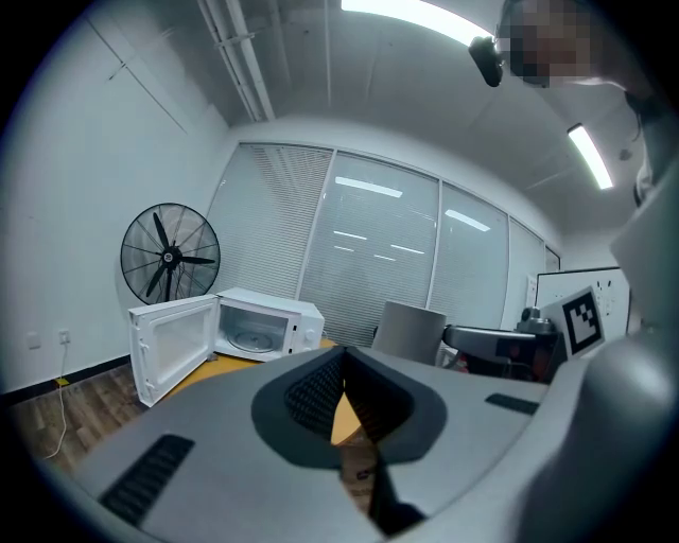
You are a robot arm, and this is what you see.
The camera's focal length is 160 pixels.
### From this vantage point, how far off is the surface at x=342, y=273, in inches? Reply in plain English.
In camera coordinates, the surface at x=342, y=273 has a depth of 50.0 inches.

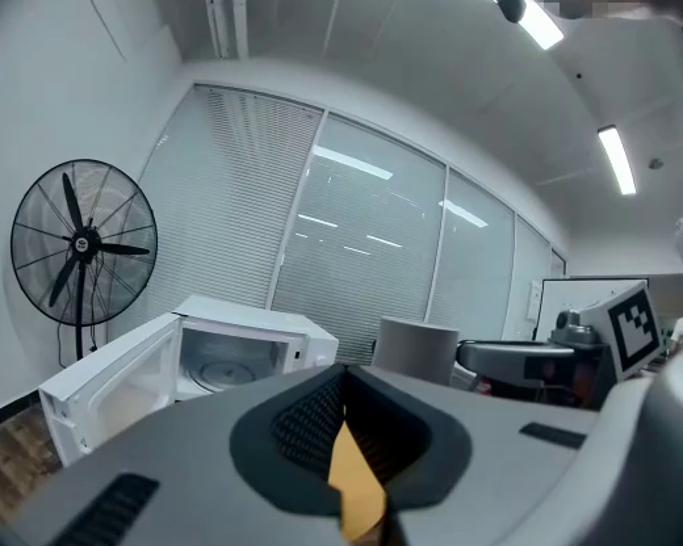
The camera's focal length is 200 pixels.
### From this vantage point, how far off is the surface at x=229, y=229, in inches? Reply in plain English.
In camera coordinates, the surface at x=229, y=229 has a depth of 41.9 inches.

